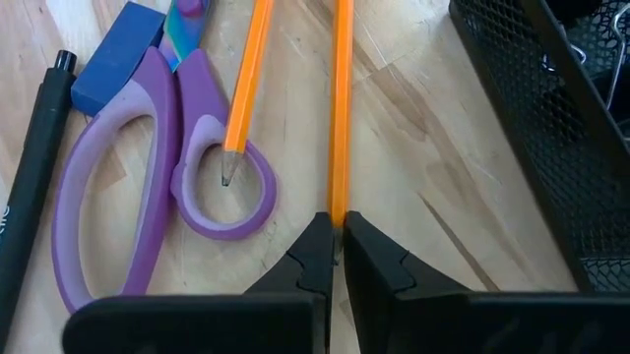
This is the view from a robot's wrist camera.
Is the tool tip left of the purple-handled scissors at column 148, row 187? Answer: No
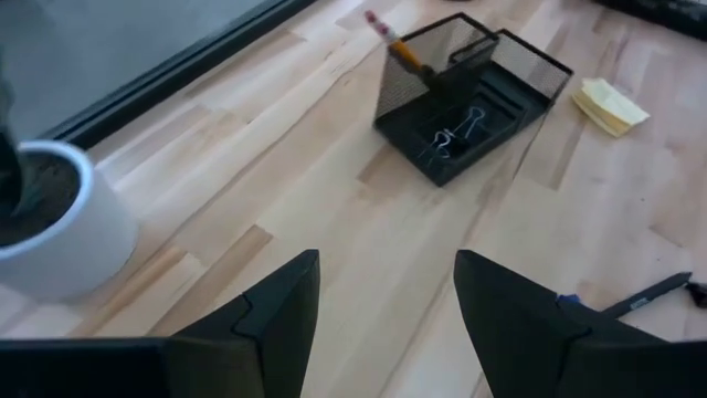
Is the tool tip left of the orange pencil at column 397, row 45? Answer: Yes
